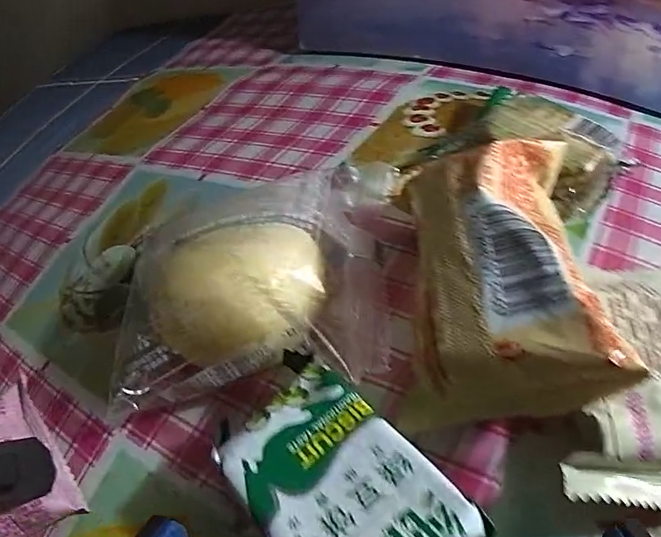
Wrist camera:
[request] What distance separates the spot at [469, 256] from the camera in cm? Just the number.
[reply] 12.3
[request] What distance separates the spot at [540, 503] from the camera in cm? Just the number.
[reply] 11.3
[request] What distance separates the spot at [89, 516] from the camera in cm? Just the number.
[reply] 13.9
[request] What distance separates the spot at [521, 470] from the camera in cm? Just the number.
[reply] 12.0
